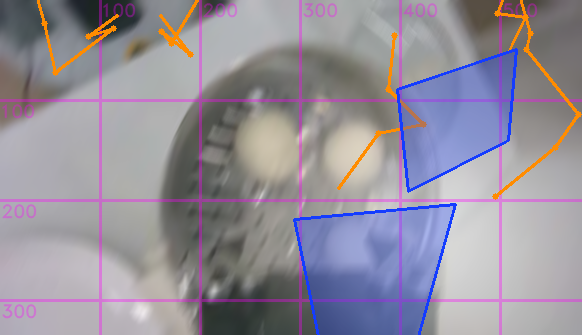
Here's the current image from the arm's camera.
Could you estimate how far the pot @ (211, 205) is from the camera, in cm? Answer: 32.4 cm.
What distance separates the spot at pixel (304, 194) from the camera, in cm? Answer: 36.3 cm.
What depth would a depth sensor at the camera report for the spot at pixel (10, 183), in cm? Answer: 37.8 cm.
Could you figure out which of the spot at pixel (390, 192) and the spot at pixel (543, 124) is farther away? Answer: The spot at pixel (543, 124).
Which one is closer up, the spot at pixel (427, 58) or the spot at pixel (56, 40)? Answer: The spot at pixel (427, 58).
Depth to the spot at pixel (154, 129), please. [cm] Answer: 44.1 cm.
